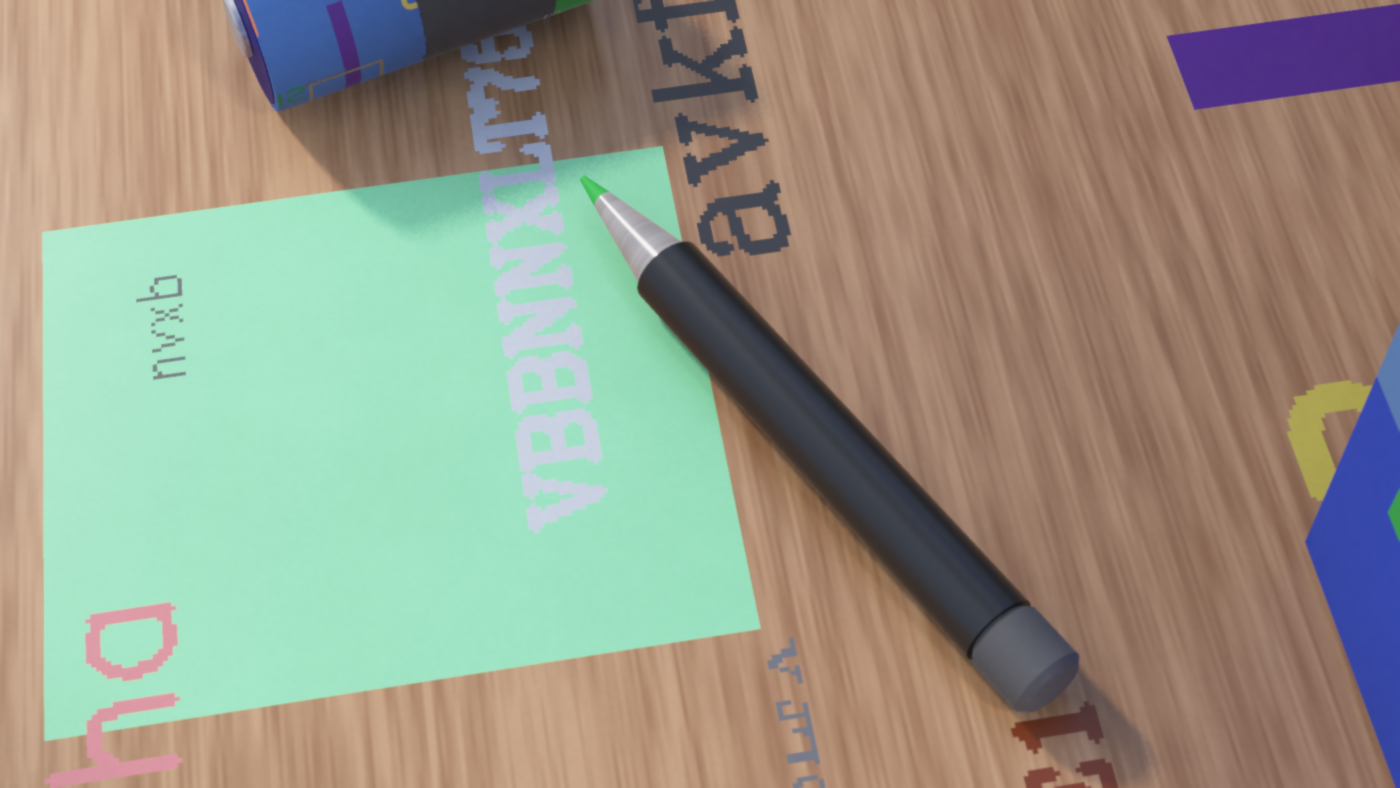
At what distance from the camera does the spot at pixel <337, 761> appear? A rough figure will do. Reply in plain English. It's about 26 cm away.
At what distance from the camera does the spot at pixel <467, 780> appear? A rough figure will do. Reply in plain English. It's about 26 cm away.
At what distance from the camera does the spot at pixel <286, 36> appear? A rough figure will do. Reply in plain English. It's about 30 cm away.
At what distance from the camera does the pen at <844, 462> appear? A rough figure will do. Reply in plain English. It's about 27 cm away.
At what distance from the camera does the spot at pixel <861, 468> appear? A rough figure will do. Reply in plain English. It's about 27 cm away.
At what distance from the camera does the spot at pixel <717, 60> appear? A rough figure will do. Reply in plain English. It's about 32 cm away.
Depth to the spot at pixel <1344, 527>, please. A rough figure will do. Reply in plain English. Approximately 26 cm.
